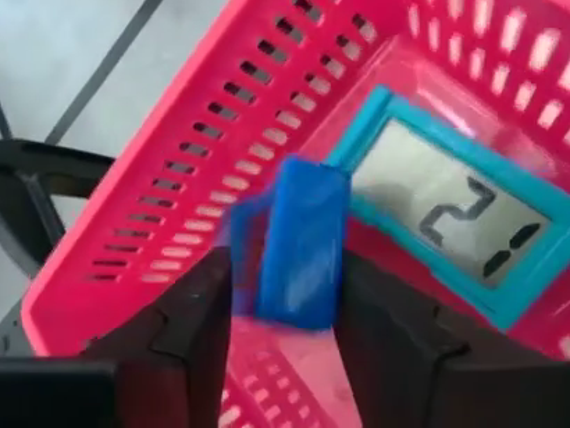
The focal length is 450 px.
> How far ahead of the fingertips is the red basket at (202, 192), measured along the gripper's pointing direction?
Still 3.0 centimetres.
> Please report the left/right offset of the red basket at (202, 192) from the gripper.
Roughly 2.0 centimetres left.
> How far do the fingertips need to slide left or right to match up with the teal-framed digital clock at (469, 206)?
My estimate is 5.0 centimetres right.
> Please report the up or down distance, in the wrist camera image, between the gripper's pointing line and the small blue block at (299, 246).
1.2 centimetres up relative to the gripper axis.
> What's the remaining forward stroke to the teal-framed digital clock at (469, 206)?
1.0 centimetres from the fingertips.
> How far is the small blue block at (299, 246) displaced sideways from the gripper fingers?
Maybe 0.3 centimetres right.
